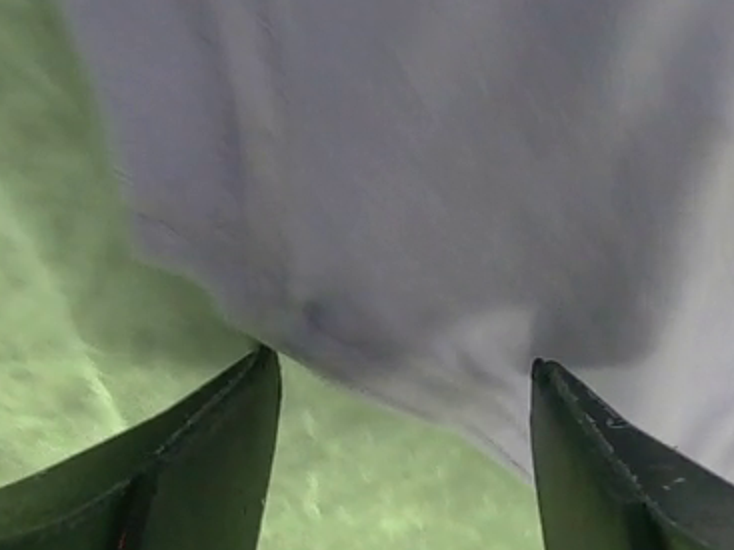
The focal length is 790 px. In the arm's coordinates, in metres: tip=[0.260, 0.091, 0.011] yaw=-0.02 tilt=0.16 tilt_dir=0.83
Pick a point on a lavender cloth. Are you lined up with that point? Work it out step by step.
Lavender cloth: pixel (675, 97)
Where the gripper would land: (402, 359)
Gap right in the image: about 0.042 m
Gap up in the image: about 0.056 m
Image right, in the arm's axes = (cos(yaw), sin(yaw)) = (cos(-0.02), sin(-0.02)) = (1.000, -0.020)
Image up, in the arm's axes = (-sin(yaw), cos(yaw)) = (0.020, 1.000)
Move = gap right * image right + gap up * image up = 0.042 * (1.000, -0.020) + 0.056 * (0.020, 1.000) = (0.043, 0.055) m
Goal = tip + move = (0.260, 0.091) + (0.043, 0.055) = (0.303, 0.146) m
Length of the move = sqrt(0.043^2 + 0.055^2) = 0.070 m
Lined up (within 0.02 m)? 0.070 >= 0.02, so no
